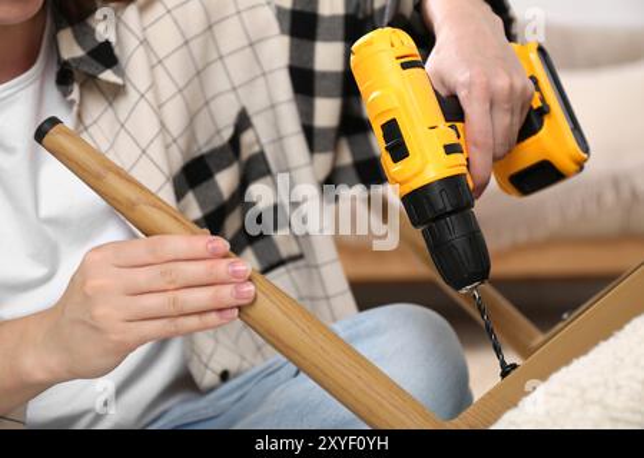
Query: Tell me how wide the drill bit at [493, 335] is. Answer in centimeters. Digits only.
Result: 0.6
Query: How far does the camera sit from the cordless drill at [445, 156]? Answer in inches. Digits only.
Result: 42.7
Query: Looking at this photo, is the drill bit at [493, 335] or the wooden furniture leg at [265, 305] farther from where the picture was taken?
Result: drill bit
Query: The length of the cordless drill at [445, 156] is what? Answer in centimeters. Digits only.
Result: 26.7
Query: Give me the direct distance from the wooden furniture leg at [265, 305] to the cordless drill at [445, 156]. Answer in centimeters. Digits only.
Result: 19.1
